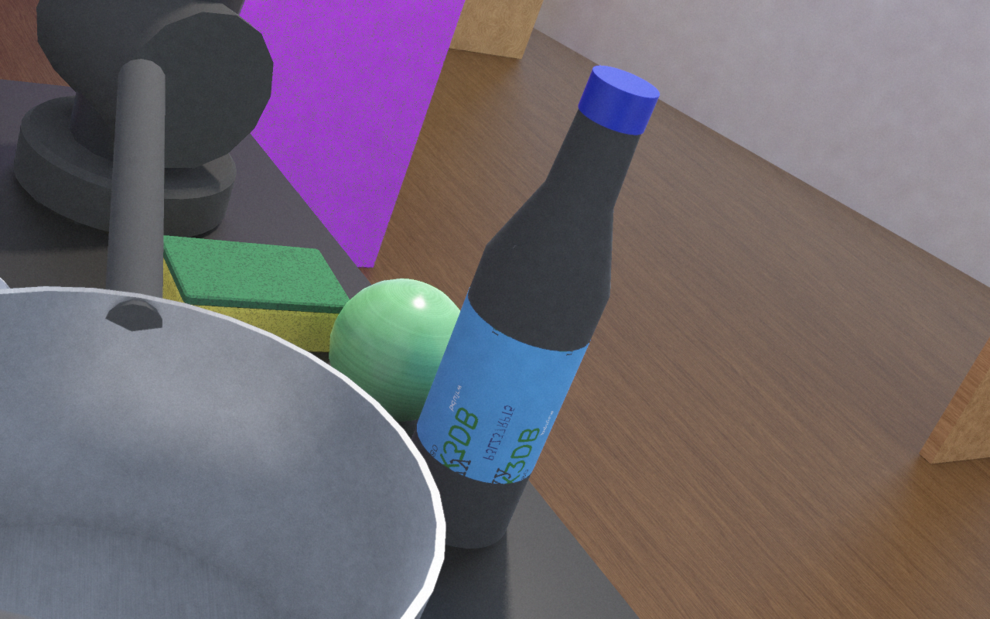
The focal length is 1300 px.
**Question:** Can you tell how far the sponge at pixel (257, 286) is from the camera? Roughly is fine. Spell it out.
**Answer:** Six hundred ninety-six millimetres

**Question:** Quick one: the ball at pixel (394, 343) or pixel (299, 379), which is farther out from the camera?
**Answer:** The ball at pixel (394, 343)

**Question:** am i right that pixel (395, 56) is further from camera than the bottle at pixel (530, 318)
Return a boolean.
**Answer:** True

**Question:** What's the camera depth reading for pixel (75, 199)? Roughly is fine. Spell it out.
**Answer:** Seven hundred forty-two millimetres

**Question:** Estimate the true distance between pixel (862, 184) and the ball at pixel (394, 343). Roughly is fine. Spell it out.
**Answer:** Three thousand two hundred forty-three millimetres

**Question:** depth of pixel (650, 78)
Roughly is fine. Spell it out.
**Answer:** Four thousand four millimetres

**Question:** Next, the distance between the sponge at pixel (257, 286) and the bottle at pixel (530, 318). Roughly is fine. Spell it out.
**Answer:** One hundred ninety-nine millimetres

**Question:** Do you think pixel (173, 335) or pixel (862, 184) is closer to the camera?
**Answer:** Pixel (173, 335)

